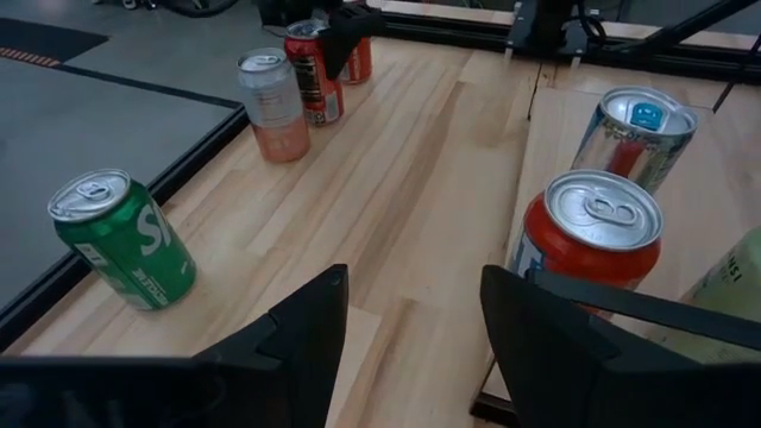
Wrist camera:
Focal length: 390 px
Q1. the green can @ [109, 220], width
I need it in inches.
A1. 2.5

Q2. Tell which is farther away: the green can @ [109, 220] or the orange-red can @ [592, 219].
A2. green can

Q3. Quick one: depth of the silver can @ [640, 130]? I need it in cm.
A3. 21.4

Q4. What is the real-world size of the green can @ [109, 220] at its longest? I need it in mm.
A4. 128

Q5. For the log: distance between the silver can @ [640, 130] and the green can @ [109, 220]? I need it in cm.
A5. 34.8

